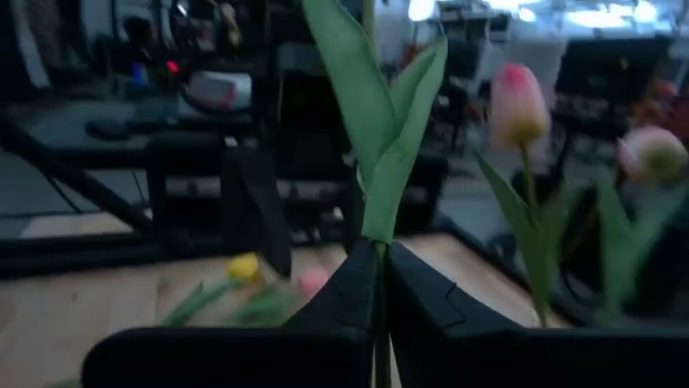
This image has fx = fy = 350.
Prompt: distance from the spot at pixel (268, 323) to the spot at pixel (665, 308) in m?
Response: 2.42

Prompt: Q: distance between the spot at pixel (252, 317) and the spot at pixel (637, 53) in m?
Response: 2.76

Prompt: camera distance: the spot at pixel (252, 317) less than the spot at pixel (637, 53)?
Response: yes

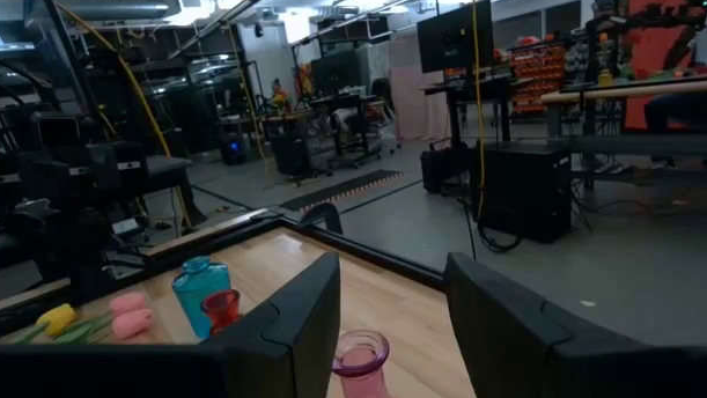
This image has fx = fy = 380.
Prompt: distance from the spot at pixel (399, 204) to the spot at pixel (396, 159) in m?
Response: 1.76

Prompt: Q: distance between the spot at pixel (181, 101) and the spot at pixel (243, 199) in m?
Response: 2.24

Prompt: camera distance: the spot at pixel (399, 204) less than the spot at pixel (181, 101)?
Response: yes

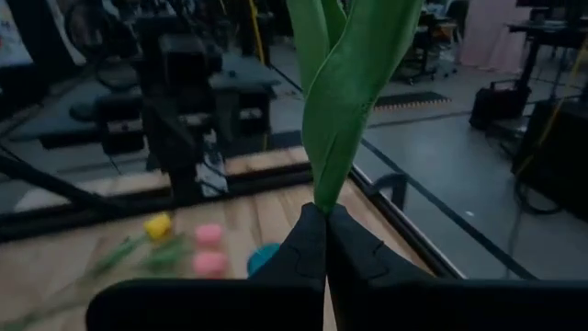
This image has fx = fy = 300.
Prompt: distance from the spot at pixel (550, 64) to the spot at pixel (508, 154) in m?
Response: 1.32

Prompt: Q: distance between the spot at pixel (309, 266) and the spot at pixel (373, 163) in m?
Response: 2.39

Prompt: camera distance: the spot at pixel (309, 266) less than the spot at pixel (550, 64)?
Response: yes

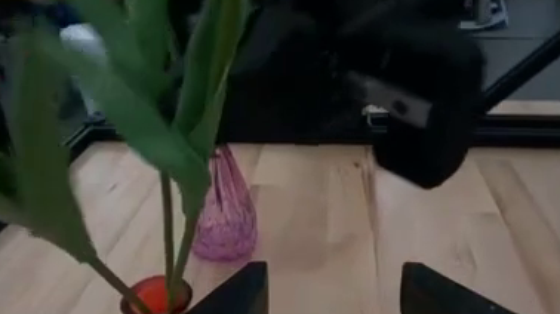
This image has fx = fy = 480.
Prompt: distance from the spot at pixel (460, 79) to the spot at pixel (428, 234) in m?
Response: 0.34

Prompt: Q: distance between the spot at pixel (311, 262) and the spot at pixel (282, 162) in m?
Response: 0.21

Prompt: camera distance: the spot at pixel (80, 182) less than the spot at pixel (311, 262)?
Response: no

